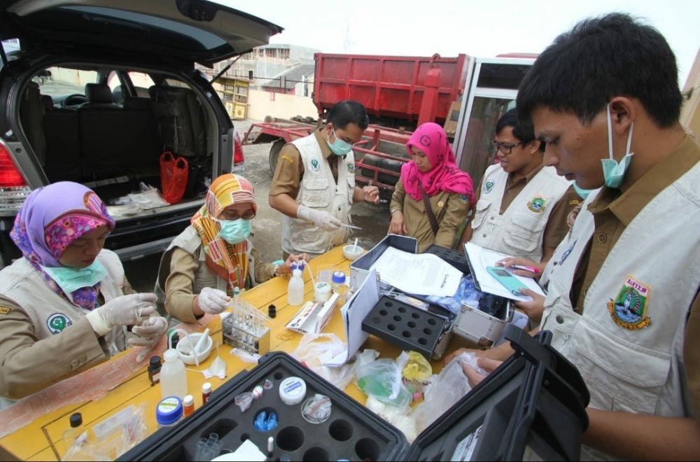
The segment joining the clipboard with papers seen at x=488, y=280 and the printed document seen at x=418, y=273 has a length of 191mm.
Comparing the latex glove seen at x=122, y=312 and the clipboard with papers seen at x=488, y=280, the smaller distance from the camera belongs to the latex glove.
The distance between the lens and the printed document seen at x=418, y=273 is 1056mm.
